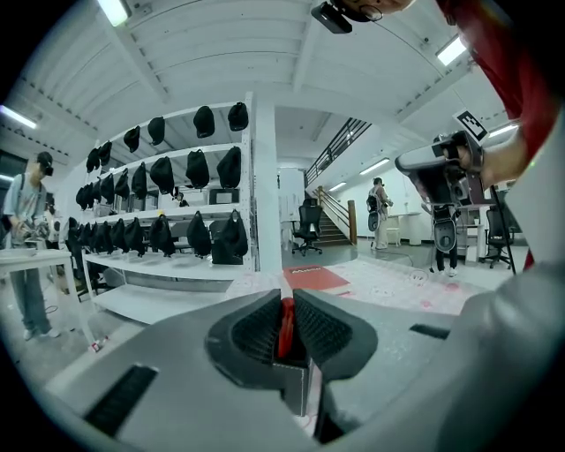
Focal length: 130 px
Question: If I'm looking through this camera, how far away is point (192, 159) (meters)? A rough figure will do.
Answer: approximately 0.7 meters

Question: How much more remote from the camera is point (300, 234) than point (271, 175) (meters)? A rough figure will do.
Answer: approximately 1.4 meters

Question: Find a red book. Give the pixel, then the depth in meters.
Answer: (317, 279), 0.4 meters

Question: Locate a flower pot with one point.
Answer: This image doesn't seem to have a flower pot in it.

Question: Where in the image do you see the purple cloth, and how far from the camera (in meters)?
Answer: I can't tell, because I don't see any purple cloth.

